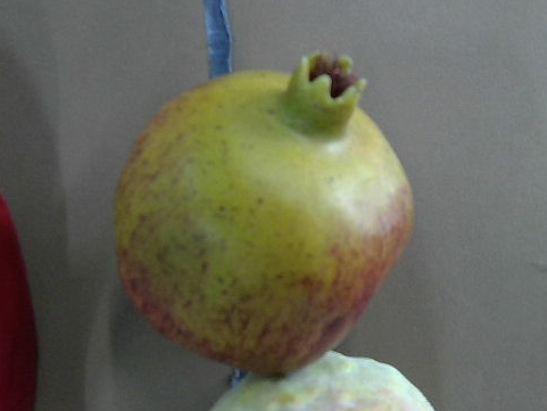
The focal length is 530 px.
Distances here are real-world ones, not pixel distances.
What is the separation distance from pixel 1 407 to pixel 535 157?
19.4cm

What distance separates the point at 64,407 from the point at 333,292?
0.117 meters

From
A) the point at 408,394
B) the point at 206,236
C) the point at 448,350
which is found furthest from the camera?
the point at 448,350

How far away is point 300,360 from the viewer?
0.417 feet

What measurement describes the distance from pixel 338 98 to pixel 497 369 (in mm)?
120

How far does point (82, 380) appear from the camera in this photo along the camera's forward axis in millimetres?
182

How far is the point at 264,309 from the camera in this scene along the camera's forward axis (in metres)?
0.115

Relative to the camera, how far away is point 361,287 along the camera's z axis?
0.388ft

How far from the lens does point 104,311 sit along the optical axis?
0.184 m

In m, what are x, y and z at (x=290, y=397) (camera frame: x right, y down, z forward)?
(0.004, 0.046, 0.129)

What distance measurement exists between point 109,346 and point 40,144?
75mm

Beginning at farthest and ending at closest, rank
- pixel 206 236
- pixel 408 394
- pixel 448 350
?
pixel 448 350 → pixel 408 394 → pixel 206 236

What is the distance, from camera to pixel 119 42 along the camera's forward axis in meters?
0.191

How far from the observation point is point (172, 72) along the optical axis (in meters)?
0.190

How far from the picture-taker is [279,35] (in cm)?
19.0

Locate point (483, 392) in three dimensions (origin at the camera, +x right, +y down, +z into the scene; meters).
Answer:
(0.071, 0.063, 0.178)

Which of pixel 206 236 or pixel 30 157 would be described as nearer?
pixel 206 236

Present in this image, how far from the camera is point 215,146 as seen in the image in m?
0.115

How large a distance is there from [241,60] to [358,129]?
81mm

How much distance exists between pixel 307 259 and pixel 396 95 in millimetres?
99

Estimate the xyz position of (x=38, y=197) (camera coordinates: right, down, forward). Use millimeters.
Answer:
(-82, -3, 187)

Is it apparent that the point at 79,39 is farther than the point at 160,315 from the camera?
Yes
